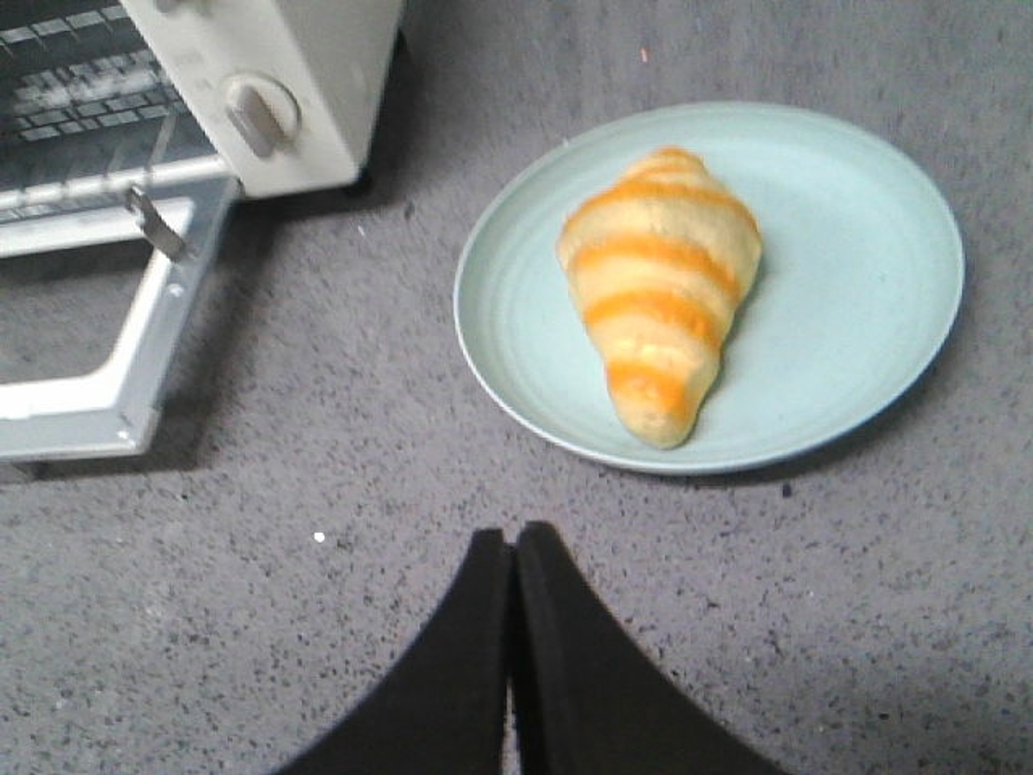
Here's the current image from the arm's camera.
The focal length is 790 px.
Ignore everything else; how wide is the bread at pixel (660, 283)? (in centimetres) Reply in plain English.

The breadth of the bread at pixel (660, 283) is about 7.7 centimetres.

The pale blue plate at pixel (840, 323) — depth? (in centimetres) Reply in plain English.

The distance from the camera to the pale blue plate at pixel (840, 323) is 31.5 centimetres.

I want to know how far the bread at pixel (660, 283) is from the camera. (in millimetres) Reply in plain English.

The camera is separated from the bread at pixel (660, 283) by 300 millimetres.

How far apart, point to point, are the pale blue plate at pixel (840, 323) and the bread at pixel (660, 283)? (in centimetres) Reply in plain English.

A straight line from the pale blue plate at pixel (840, 323) to the bread at pixel (660, 283) would be 7.6 centimetres long.

